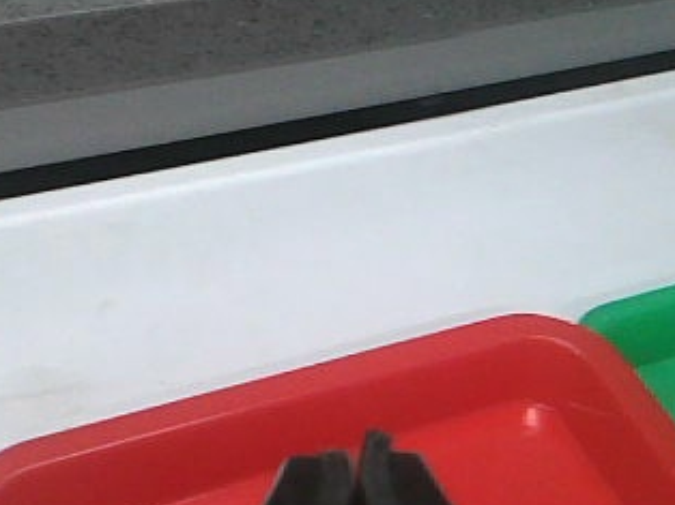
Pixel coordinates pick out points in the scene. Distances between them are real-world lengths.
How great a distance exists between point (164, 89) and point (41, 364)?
5.68 inches

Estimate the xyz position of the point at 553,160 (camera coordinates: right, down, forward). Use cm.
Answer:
(11.4, -4.9, 55.9)

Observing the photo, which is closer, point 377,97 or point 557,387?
point 557,387

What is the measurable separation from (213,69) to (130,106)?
0.144 feet

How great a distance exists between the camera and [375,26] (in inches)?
20.37

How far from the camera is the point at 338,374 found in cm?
40.4

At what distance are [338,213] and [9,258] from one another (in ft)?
0.513

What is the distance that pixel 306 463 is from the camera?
4.69 inches

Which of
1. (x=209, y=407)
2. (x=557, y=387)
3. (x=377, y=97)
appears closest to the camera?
(x=209, y=407)

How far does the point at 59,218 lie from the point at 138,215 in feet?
0.123

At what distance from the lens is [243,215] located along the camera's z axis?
517 millimetres

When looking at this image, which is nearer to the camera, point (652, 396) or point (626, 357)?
point (652, 396)

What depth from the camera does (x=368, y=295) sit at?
0.481 meters

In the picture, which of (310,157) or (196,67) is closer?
(196,67)

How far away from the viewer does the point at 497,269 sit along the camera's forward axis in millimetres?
496

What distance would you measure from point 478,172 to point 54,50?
0.716 feet

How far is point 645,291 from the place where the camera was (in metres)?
0.455

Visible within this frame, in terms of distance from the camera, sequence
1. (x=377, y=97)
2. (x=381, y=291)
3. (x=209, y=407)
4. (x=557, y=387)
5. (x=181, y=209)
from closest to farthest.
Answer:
(x=209, y=407), (x=557, y=387), (x=381, y=291), (x=181, y=209), (x=377, y=97)

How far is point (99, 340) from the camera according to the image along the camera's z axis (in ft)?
1.487

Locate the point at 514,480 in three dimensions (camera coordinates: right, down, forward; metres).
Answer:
(0.069, 0.088, 0.406)

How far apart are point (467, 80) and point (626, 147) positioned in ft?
0.307

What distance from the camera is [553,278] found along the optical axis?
1.618ft

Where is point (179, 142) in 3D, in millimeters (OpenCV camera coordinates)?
(-82, -57, 548)
